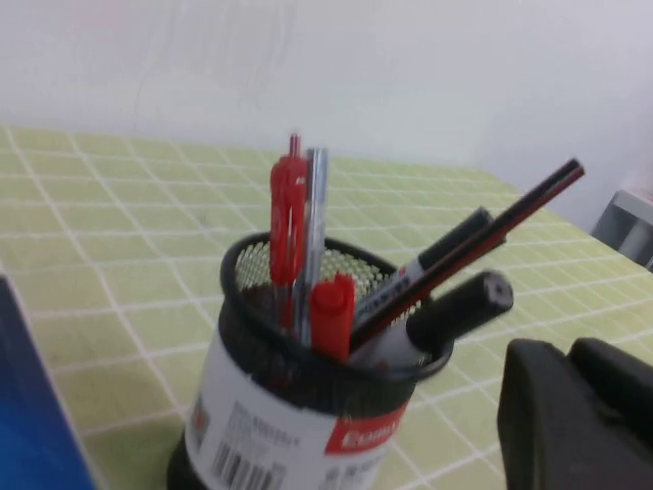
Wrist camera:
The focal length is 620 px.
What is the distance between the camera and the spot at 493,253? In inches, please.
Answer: 24.6 inches
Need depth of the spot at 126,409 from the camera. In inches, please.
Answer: 11.3 inches
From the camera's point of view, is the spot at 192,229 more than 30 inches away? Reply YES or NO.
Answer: NO
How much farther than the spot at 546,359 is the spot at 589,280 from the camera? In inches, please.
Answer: 21.5 inches
